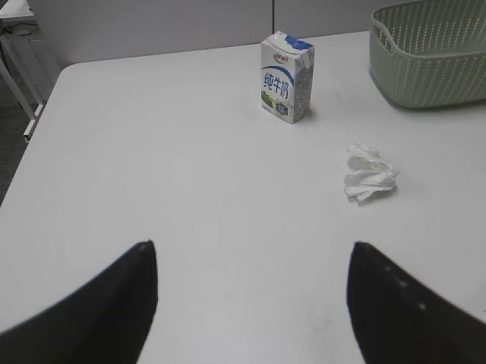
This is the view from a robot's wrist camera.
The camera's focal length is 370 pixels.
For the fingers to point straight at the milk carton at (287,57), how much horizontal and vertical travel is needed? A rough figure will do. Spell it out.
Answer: Forty-nine millimetres to the right and thirty-eight millimetres up
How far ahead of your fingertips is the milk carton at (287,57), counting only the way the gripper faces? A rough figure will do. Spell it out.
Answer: Three hundred sixty-eight millimetres
